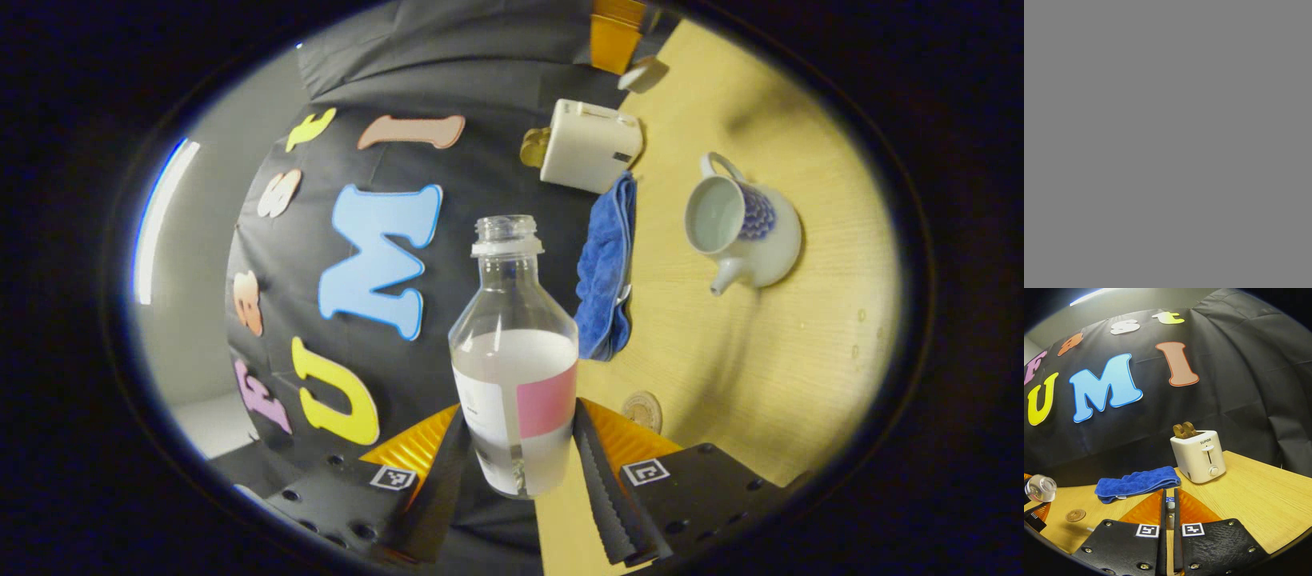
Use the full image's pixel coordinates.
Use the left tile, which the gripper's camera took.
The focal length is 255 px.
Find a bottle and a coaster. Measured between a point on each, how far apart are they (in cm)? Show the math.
Bottle: at (514, 359), depth: about 9.3 cm
Coaster: at (642, 410), depth: about 24.7 cm
Difference across the image: about 20.3 cm
Depth difference = 24.7 - 9.3 = 15.4 cm
Distance = sqrt(difference across the image^2 + depth difference^2) = sqrt(20.3^2 + 15.4^2) = 25.5 cm
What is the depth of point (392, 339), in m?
0.526
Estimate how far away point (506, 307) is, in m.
0.101
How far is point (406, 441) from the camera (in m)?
0.089
